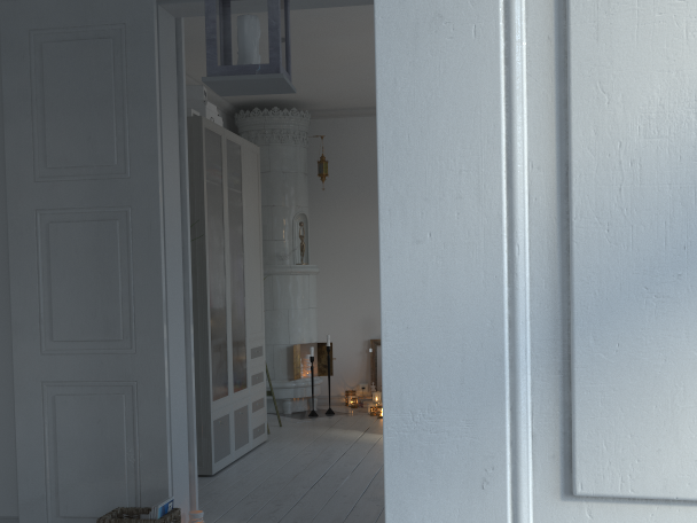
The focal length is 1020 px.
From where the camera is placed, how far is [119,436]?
417 centimetres

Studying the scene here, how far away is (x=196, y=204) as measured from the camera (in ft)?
20.2

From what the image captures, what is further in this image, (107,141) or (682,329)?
(107,141)

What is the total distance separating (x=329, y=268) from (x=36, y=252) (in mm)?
5683

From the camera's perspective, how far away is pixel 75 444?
4195 millimetres

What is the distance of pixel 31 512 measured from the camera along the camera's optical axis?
422cm

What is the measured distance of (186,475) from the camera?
4.39 m

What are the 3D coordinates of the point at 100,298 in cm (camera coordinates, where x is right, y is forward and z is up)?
(-102, 419, -15)

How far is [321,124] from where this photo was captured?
9849mm

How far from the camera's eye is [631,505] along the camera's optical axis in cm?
92

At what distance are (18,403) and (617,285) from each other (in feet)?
12.3

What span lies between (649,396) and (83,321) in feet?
11.7

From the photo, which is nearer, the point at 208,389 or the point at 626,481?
the point at 626,481

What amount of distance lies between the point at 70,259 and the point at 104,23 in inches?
38.2

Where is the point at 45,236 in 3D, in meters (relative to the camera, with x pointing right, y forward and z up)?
(-1.26, 4.24, 0.10)

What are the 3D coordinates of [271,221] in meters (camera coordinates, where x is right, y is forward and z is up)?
(-0.69, 9.17, 0.35)

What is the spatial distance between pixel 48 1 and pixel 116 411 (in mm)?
1703

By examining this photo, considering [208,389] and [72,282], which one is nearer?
[72,282]

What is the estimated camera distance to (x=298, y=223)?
9.41 m

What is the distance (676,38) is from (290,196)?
27.4 feet

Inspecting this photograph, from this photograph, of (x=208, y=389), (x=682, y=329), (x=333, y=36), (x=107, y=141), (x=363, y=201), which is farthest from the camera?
(x=363, y=201)

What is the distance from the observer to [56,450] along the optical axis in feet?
13.8

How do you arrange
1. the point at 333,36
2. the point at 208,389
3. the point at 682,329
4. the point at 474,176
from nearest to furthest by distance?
1. the point at 682,329
2. the point at 474,176
3. the point at 208,389
4. the point at 333,36
